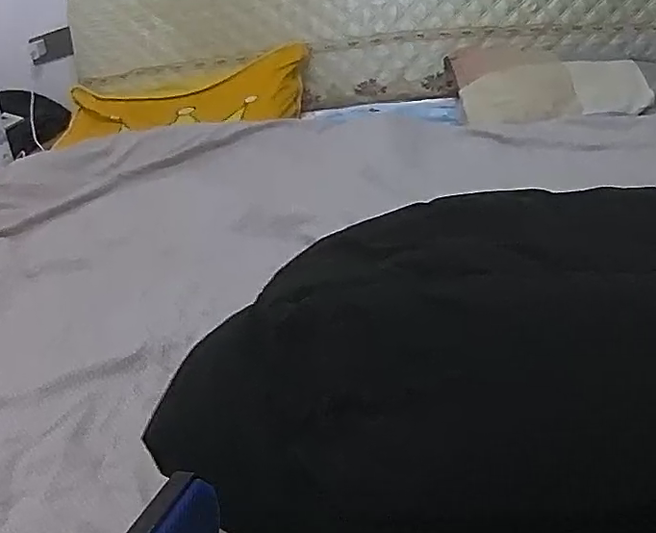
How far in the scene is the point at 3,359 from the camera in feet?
2.170

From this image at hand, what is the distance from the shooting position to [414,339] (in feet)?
1.114

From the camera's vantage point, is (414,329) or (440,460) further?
(414,329)

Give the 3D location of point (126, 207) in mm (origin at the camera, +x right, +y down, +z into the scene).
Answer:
(-353, -104, 985)

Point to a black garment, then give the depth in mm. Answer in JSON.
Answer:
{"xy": [535, 373], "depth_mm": 307}

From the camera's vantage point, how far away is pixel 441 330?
13.27 inches

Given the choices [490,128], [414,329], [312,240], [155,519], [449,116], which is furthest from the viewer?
[449,116]

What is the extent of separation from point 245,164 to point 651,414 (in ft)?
2.839

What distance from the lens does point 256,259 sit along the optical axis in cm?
75.9

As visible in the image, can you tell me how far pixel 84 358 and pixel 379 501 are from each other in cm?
46.0

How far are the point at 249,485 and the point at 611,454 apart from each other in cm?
19.9

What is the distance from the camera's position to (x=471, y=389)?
1.020 feet

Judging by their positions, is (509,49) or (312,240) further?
(509,49)

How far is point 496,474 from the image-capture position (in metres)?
0.284

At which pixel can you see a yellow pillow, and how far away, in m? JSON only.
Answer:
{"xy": [188, 105], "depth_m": 1.321}

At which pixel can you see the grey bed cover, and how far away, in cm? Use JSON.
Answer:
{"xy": [16, 364], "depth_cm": 64.6}

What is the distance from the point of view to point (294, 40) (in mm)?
1395

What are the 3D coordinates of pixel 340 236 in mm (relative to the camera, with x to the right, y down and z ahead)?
(11, -28, 550)

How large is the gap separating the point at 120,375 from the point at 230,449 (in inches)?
12.46

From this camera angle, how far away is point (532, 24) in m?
1.303
